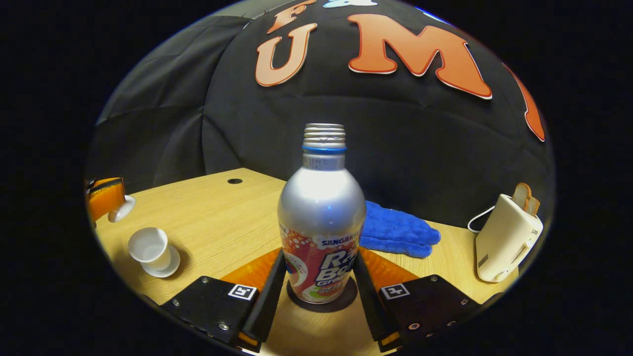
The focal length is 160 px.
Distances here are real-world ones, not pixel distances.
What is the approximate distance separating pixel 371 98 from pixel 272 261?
17.25 inches

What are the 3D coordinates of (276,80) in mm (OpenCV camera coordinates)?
(-146, -404, 442)

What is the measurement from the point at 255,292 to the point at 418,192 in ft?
1.393

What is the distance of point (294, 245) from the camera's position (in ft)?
0.298

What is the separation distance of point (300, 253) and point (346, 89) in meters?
0.452

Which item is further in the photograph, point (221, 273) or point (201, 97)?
point (201, 97)

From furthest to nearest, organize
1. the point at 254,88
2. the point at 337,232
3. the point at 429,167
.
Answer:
the point at 254,88 → the point at 429,167 → the point at 337,232

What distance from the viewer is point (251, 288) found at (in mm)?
69

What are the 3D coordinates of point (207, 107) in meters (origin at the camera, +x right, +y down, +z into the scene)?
(-0.620, -0.474, 0.639)

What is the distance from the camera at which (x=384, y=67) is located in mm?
280

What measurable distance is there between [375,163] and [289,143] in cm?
29.3

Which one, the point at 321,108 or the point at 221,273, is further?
the point at 321,108

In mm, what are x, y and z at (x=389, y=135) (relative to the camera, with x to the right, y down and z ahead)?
(182, -135, 364)

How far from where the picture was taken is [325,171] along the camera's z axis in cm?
8.8

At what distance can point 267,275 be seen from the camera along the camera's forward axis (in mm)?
91

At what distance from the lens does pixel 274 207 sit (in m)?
0.374

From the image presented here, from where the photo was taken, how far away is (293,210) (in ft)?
0.277

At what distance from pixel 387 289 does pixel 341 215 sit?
5.9cm

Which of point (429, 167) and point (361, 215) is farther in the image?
point (429, 167)

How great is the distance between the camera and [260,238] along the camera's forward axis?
0.252 metres

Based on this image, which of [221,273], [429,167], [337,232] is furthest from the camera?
[429,167]

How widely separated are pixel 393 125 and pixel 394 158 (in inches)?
3.83

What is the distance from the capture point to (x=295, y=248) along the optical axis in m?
0.091
